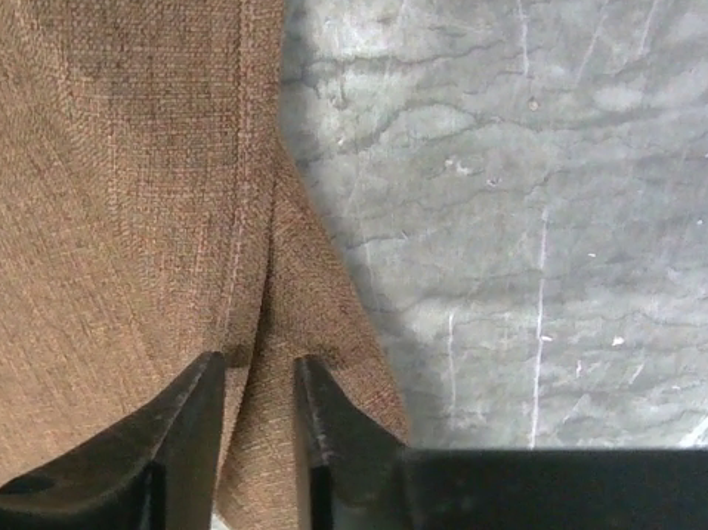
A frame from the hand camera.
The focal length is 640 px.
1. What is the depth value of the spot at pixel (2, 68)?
The camera is 14.6 centimeters from the spot at pixel (2, 68).
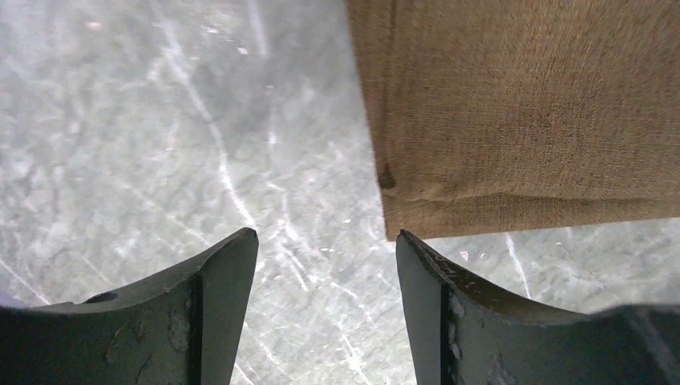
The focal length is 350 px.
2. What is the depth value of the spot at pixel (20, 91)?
The camera is 19.0 centimeters from the spot at pixel (20, 91).
